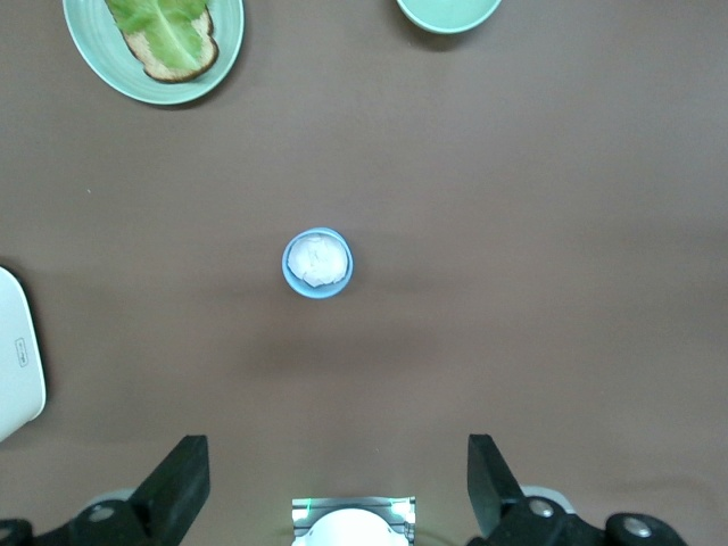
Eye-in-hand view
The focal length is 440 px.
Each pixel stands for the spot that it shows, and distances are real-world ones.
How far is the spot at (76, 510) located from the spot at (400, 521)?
50.7 cm

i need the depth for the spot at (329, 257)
51.4 cm

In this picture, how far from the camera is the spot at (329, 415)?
65.5 cm

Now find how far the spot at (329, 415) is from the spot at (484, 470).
55.6 cm

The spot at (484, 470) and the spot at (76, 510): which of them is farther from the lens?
the spot at (76, 510)

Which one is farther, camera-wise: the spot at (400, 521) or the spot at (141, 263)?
the spot at (400, 521)

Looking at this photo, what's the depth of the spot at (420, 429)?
66.7 cm

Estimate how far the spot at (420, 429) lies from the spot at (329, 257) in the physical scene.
32.1 cm

